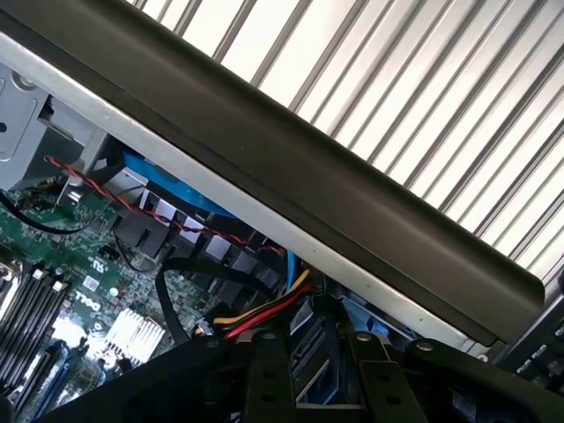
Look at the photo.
is the surface at (x=43, y=174) more distant from the lens than the motherboard located at (x=79, y=292)
Reply YES or NO. NO.
Say which is more distant from the camera: the surface at (x=283, y=74) or the surface at (x=92, y=170). surface at (x=283, y=74)
In this picture, how far from the camera is the surface at (x=34, y=61), in mm? 139
At what distance from the camera does the surface at (x=161, y=104) appear, in mm? 139
Estimate how far the motherboard located at (x=79, y=292) lies from the surface at (x=43, y=174) in the physical scene. Measure in mm. 135
